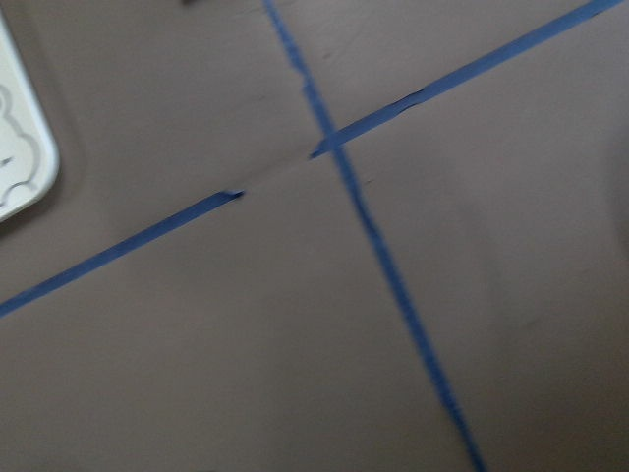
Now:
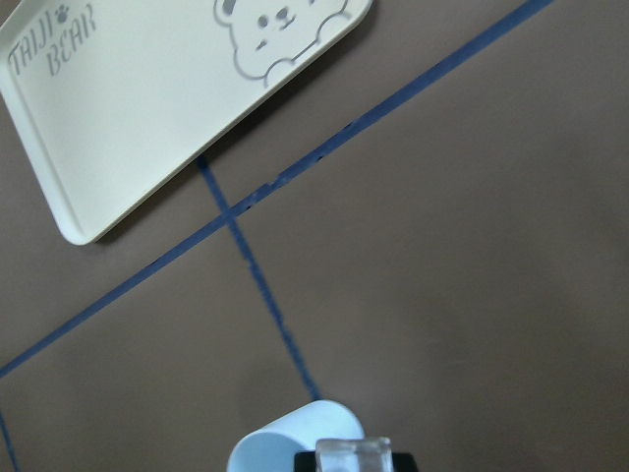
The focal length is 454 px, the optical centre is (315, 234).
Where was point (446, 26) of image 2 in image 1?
[113, 220]
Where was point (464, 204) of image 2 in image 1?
[115, 382]
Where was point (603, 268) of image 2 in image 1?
[214, 452]
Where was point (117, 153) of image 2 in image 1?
out of view
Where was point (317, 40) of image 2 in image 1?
[5, 204]
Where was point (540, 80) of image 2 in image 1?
[180, 284]
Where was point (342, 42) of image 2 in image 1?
[24, 212]
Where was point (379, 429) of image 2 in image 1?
out of view
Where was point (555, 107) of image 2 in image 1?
[189, 310]
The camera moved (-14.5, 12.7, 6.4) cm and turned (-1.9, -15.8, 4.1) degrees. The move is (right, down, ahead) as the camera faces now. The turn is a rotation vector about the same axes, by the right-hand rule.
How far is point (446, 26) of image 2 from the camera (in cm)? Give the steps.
In image 1: (113, 220)
Lens distortion: small
Corrected for the turn = (113, 220) rotated by (1.9, 15.8, -4.1) degrees = (249, 216)
Disparity in x = 249 − 446 = -197 px
Pixels from centre = 249 − 315 = -66 px
Depth = (focal length × move right − pixels from centre × move ahead) ÷ disparity = (454 × (-14.5) − (-66) × 6.4) ÷ (-197) = (-6583 − (-422.4)) ÷ (-197) = -6160.6 ÷ (-197) = 31.3 cm
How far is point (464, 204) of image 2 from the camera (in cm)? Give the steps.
In image 1: (115, 382)
Lens distortion: small
Corrected for the turn = (115, 382) rotated by (1.9, 15.8, -4.1) degrees = (262, 364)
Disparity in x = 262 − 464 = -202 px
Pixels from centre = 262 − 315 = -53 px
Depth = (focal length × move right − pixels from centre × move ahead) ÷ disparity = (454 × (-14.5) − (-53) × 6.4) ÷ (-202) = (-6583 − (-339.2)) ÷ (-202) = -6243.8 ÷ (-202) = 30.9 cm
